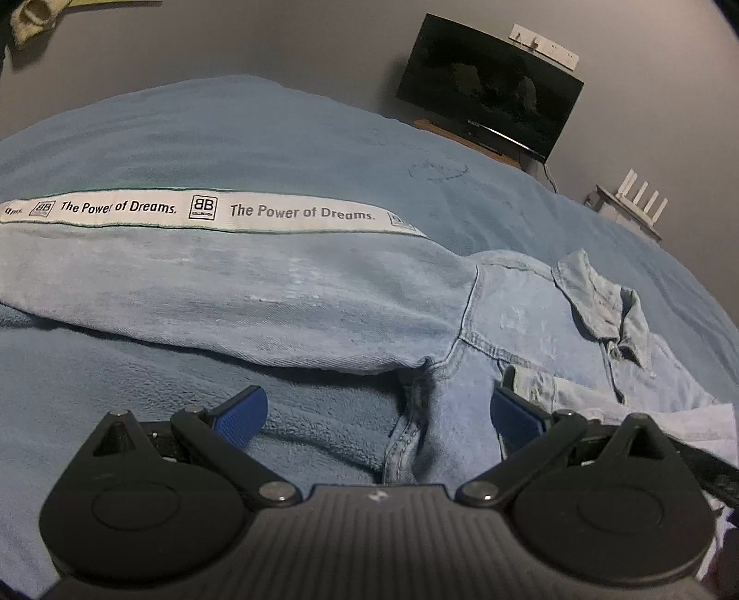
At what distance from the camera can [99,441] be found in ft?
0.22

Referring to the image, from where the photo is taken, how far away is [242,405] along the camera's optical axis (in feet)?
0.38

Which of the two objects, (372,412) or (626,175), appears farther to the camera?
(626,175)

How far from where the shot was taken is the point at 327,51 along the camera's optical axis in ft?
4.17

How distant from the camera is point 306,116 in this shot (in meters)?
0.56

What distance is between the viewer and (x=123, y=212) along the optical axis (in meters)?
0.24

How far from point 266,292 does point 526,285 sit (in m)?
0.30

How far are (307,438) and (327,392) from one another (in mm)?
36

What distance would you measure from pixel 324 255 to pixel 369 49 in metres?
1.48

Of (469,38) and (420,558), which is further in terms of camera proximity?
(469,38)

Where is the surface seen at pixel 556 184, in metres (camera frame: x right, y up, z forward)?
(0.853, 0.607, 1.397)

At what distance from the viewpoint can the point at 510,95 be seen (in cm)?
115.9

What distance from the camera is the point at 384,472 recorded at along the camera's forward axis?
18.8 cm

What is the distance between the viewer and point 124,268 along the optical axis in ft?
0.70

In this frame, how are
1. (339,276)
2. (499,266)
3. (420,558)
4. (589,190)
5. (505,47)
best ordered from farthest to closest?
(589,190)
(505,47)
(499,266)
(339,276)
(420,558)

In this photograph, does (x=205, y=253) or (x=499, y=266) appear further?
(x=499, y=266)

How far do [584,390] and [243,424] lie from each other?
324 mm

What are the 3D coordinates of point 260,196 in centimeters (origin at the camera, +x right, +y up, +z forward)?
(-10.6, 10.5, 28.7)

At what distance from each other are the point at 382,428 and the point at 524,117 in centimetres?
147.8

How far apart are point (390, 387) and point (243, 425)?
13.5 centimetres

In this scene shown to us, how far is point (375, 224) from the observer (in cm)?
30.0

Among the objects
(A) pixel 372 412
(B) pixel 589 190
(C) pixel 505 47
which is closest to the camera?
(A) pixel 372 412

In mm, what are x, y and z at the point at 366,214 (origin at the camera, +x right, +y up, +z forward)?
(-10, 89, 305)
